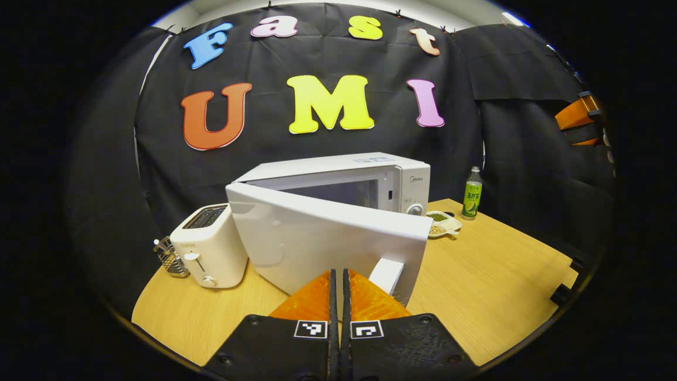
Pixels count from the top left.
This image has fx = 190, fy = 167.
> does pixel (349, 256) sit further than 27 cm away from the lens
no
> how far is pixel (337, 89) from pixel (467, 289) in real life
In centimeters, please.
83.4
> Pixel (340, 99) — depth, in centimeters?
66.6
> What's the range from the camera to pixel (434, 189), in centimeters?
83.4
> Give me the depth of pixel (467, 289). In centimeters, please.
25.2
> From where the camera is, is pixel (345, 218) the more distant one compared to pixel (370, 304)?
yes
